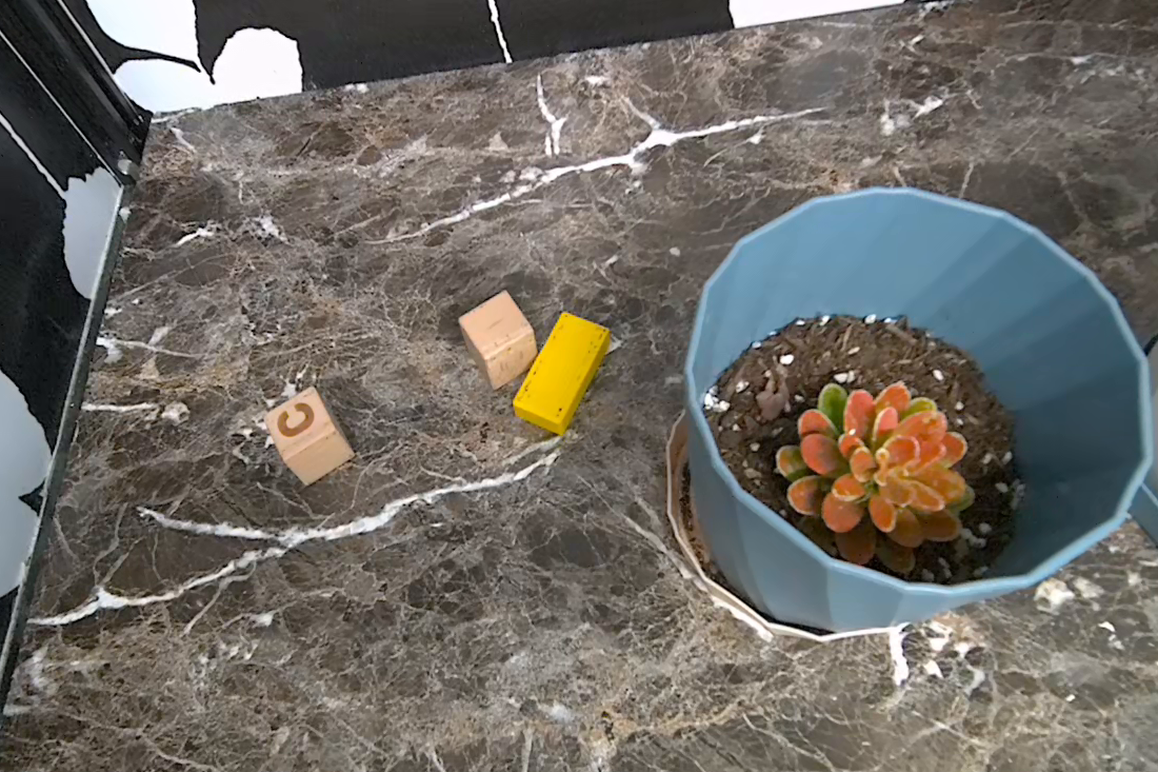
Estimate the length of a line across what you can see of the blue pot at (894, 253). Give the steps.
True span: about 14.0 cm
Opposite edges: (892, 190), (940, 612)
Span in the image = sqrt((940 - 892)^2 + (612 - 190)^2) = 425 px
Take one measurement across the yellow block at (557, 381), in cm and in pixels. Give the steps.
True span: about 6.2 cm
Opposite edges: (535, 425), (589, 321)
Span in the image = sqrt((589 - 535)^2 + (425 - 321)^2) = 117 px
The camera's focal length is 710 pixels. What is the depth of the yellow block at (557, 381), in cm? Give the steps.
Distance = focal length * true span / span in the image = 710 * 6.2 / 117 = 37.6 cm
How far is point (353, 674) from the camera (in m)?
0.331
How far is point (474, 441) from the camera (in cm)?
37.4
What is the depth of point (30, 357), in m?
0.446
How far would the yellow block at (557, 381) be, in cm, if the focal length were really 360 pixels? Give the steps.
Distance = focal length * true span / span in the image = 360 * 6.2 / 117 = 19.1 cm
